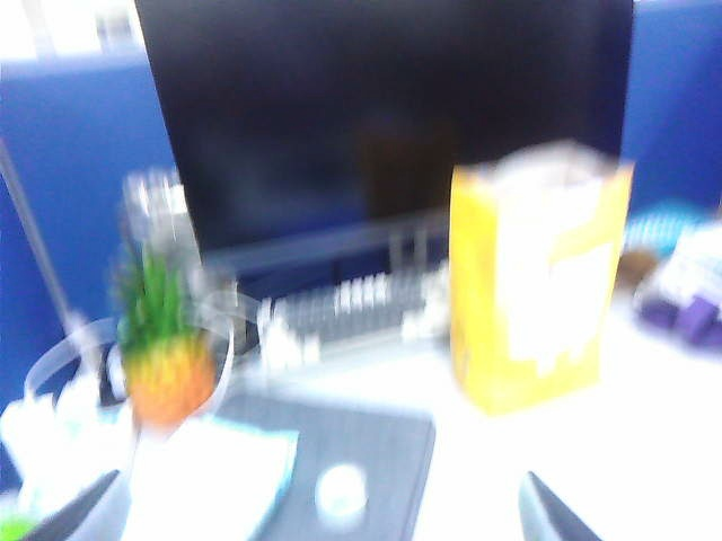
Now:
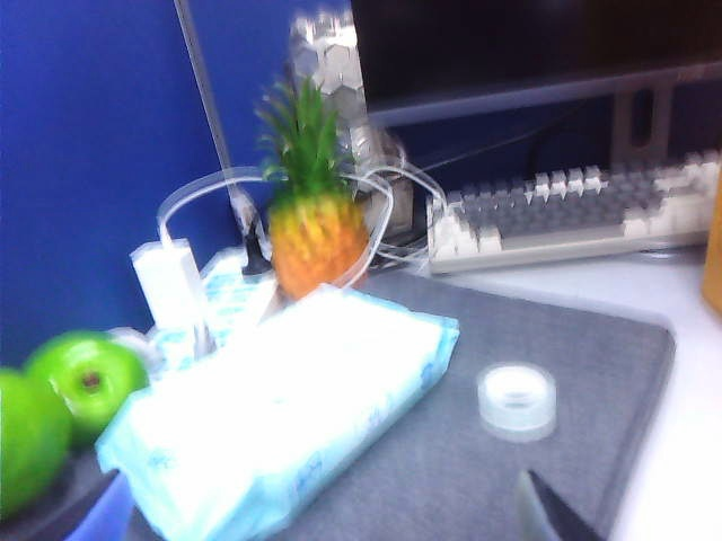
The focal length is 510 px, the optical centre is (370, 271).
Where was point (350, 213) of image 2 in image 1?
[197, 350]
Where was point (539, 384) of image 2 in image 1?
[354, 486]
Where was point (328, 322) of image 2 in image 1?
[197, 465]
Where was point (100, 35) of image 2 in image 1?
out of view
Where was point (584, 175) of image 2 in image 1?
[374, 288]
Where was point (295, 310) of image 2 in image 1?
[165, 457]
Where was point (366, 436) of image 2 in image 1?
out of view
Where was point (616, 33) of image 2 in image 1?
[382, 204]
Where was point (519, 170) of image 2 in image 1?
[328, 279]
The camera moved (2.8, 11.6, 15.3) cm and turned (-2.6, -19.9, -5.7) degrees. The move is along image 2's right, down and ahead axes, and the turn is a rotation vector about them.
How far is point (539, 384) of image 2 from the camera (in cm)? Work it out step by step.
Same point in image 1: (354, 486)
Lens distortion: small
Corrected for the turn = (354, 486) rotated by (2.6, 19.9, 5.7) degrees = (514, 474)
Shift in y = 474 - 384 = 90 px
Pixels from centre = 474 - 271 = 203 px
Depth = (focal length * move down - pixels from centre * move ahead) / shift = (510 * 11.6 - 203 * 15.3) / 90 = (5916 - 3105.9) / 90 = 2810.1 / 90 = 31.2 cm
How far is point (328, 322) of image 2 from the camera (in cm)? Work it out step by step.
Same point in image 1: (197, 465)
Lens distortion: small
Corrected for the turn = (197, 465) rotated by (2.6, 19.9, 5.7) degrees = (366, 420)
Shift in y = 420 - 322 = 98 px
Pixels from centre = 420 - 271 = 149 px
Depth = (focal length * move down - pixels from centre * move ahead) / shift = (510 * 11.6 - 149 * 15.3) / 98 = (5916 - 2279.7) / 98 = 3636.3 / 98 = 37.1 cm
